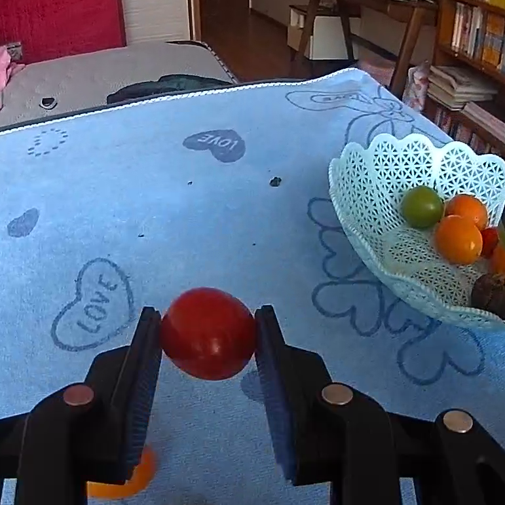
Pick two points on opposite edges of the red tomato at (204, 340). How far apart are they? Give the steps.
True span ≈ 2.5 cm
Edge pixels: (189, 373), (228, 294)
Apparent span = √((228 - 189)² + (373 - 294)²) = 88 px
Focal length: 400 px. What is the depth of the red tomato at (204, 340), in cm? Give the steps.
Distance = focal length · true span / apparent span = 400 · 2.5 / 88 = 11.4 cm
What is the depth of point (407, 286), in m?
0.190
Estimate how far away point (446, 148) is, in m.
0.319
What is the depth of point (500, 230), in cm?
13.9
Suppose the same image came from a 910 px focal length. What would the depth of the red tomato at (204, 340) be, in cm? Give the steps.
Distance = focal length · true span / apparent span = 910 · 2.5 / 88 = 25.9 cm
